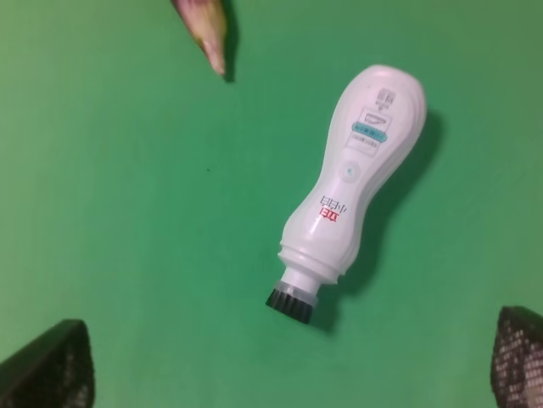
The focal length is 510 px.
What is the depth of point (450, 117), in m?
0.31
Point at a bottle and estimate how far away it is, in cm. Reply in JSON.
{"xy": [379, 114], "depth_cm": 27.6}
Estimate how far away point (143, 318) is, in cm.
31.4
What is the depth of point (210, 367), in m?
0.31
